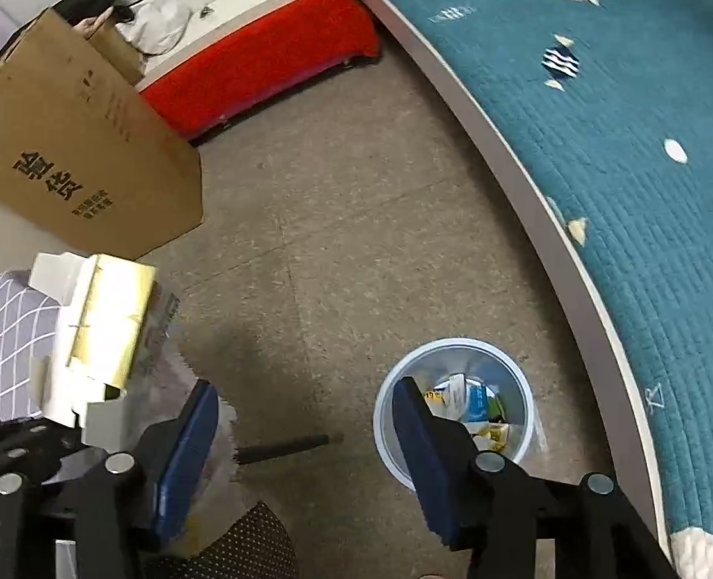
What distance is the large cardboard box from the camera at? [cm]
82.8 cm

40 cm — is the point at [143, 136] closer than that to the camera? Reply YES or NO.
NO

